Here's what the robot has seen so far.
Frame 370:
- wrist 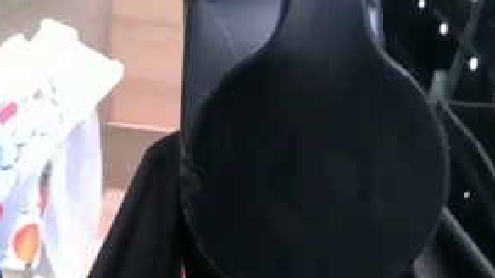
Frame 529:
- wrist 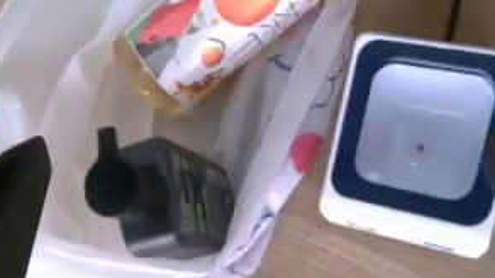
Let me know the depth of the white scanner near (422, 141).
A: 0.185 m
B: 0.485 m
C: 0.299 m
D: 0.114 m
C

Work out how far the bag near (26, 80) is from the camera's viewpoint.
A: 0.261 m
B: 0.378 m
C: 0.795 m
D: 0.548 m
B

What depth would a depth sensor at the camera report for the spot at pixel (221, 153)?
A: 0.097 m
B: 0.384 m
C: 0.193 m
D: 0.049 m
B

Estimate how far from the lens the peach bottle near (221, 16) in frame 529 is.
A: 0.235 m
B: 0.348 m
B

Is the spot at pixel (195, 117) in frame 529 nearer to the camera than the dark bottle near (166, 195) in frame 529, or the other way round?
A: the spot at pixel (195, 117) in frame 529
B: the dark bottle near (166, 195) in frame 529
B

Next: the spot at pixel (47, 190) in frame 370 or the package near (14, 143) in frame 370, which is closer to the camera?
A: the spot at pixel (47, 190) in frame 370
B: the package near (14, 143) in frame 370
B

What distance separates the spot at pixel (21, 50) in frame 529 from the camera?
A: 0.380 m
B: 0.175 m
A

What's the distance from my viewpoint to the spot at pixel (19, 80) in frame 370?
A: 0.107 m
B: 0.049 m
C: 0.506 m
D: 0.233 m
C

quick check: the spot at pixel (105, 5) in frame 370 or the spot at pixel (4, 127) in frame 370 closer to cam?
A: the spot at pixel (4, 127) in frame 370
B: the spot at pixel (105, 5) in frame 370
A

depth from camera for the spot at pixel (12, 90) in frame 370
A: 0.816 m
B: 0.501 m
B

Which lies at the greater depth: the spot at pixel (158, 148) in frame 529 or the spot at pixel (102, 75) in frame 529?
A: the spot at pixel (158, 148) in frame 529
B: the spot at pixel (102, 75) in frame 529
B

